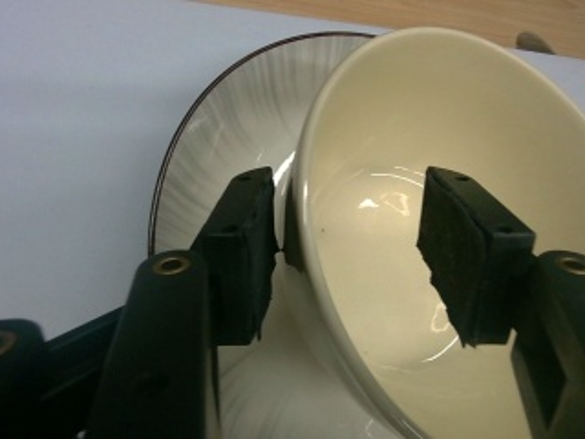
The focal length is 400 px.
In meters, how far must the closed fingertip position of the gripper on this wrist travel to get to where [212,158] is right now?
0.052

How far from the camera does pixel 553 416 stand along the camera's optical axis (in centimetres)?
6.3

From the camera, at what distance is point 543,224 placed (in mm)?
139

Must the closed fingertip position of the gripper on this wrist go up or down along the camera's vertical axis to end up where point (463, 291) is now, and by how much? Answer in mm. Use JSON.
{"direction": "down", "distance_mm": 21}

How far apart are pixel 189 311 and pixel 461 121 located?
0.122m

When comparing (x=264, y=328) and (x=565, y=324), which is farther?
(x=264, y=328)

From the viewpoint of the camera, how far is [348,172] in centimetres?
16.1

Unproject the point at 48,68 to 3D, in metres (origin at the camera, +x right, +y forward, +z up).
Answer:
(-0.087, 0.147, 0.054)

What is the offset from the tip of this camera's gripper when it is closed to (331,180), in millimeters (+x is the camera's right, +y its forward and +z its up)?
(3, 51, 11)

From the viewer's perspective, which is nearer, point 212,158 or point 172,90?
point 212,158

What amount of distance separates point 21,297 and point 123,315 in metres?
0.078

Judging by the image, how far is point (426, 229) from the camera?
4.14 inches

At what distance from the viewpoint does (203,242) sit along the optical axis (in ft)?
0.259

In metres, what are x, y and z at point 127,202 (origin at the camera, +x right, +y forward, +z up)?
(-0.057, 0.141, 0.006)

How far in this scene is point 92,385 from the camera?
67mm

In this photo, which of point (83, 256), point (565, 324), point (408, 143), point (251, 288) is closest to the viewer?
point (565, 324)

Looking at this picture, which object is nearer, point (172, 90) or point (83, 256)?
point (83, 256)

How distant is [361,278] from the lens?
0.519ft

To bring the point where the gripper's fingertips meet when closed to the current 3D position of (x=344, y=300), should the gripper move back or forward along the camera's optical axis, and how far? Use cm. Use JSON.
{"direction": "forward", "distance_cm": 4.5}

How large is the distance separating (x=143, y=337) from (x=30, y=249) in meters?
0.089

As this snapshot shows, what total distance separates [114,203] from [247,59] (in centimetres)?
6.8

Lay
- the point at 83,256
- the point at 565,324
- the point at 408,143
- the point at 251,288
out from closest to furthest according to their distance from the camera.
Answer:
the point at 565,324 < the point at 251,288 < the point at 83,256 < the point at 408,143

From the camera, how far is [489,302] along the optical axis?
8.0 centimetres

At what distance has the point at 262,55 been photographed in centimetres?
14.3

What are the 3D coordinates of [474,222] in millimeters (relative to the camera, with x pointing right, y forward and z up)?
(38, 80, -1)

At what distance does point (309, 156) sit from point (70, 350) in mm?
54

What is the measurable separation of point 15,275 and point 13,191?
27 millimetres
